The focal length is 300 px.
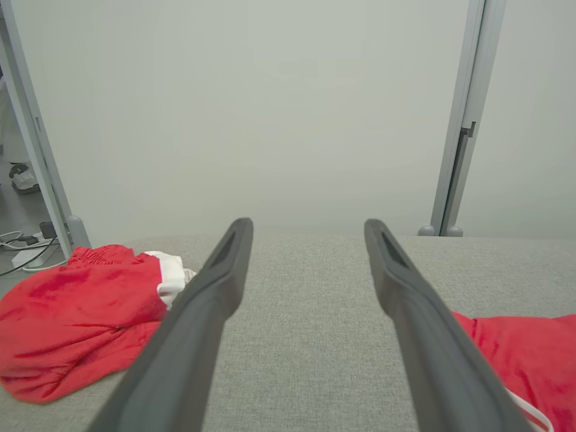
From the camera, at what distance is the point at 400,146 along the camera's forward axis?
65.2 centimetres

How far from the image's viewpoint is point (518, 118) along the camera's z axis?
58.7 cm

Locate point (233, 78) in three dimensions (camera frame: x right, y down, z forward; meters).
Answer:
(-0.118, -0.300, 0.645)

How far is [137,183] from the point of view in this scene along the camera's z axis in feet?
2.605

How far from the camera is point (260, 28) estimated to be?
595mm

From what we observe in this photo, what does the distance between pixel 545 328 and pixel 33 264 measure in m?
1.436

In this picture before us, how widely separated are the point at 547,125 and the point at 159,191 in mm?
943

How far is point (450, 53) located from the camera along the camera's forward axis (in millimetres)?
556

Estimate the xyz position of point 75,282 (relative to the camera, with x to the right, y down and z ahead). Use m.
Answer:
(-0.224, 0.070, 0.329)

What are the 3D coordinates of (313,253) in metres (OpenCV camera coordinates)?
(0.036, 0.053, 0.409)

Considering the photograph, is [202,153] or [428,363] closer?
[428,363]

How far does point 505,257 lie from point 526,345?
20.0cm

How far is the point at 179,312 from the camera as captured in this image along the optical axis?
0.235 ft

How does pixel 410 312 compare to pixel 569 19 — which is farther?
pixel 569 19

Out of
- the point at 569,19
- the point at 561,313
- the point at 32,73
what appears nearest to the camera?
the point at 561,313

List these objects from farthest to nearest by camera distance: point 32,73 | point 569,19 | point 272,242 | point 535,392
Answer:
point 32,73 → point 569,19 → point 272,242 → point 535,392

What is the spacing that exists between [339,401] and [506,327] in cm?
15.7

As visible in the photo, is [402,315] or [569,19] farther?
[569,19]

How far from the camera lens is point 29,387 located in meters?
0.241

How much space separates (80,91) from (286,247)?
0.650 metres

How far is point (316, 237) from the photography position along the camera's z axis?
1.487 feet

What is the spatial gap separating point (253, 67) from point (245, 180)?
0.854ft

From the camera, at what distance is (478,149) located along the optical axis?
0.629 m
